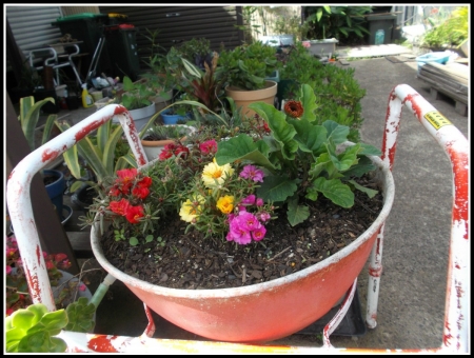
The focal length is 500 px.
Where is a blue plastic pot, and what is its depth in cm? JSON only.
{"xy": [56, 190], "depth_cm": 211.2}
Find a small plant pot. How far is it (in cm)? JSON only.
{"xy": [160, 144], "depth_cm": 204.7}
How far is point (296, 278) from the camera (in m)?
1.151
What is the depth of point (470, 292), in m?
1.117
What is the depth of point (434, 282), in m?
1.898
